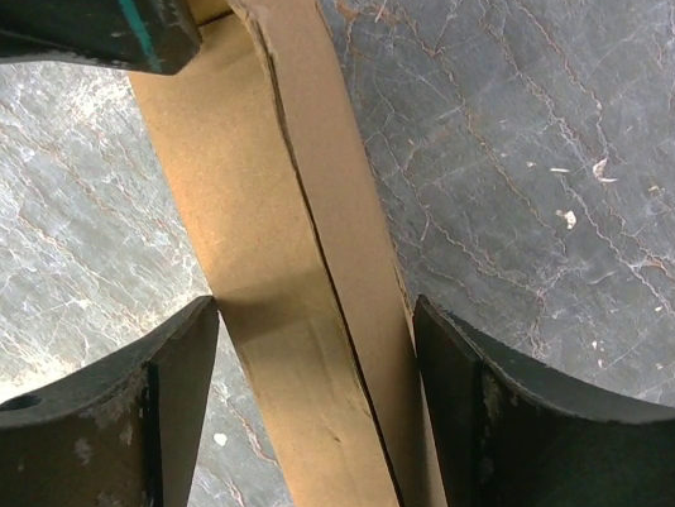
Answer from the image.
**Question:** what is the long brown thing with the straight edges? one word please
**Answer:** box

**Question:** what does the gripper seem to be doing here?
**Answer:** it seems to be gripping or picking up a long cardboard box.

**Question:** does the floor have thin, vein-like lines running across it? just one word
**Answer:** yes

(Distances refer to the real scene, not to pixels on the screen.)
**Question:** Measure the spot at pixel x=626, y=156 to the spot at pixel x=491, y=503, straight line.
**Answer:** 0.185 m

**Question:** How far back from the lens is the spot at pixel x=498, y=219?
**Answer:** 0.226 m

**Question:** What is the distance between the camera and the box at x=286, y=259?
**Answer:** 0.128 m

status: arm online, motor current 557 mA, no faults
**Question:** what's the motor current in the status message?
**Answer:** 557 mA

